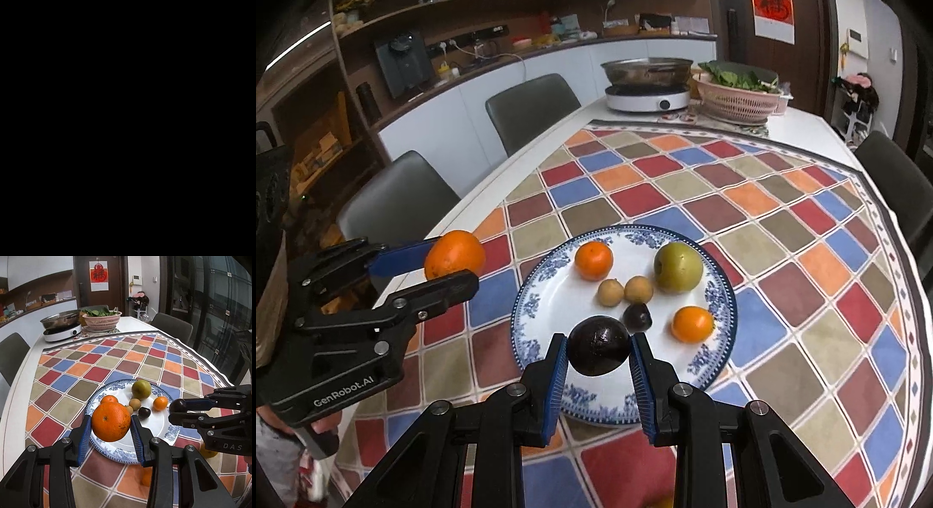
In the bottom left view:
I want to know how far the big orange located at (111, 421) is from the camera. Use millimetres. -> ~100 mm
What gripper opening do I need for the big orange located at (111, 421), in millimetres? -> ~37 mm
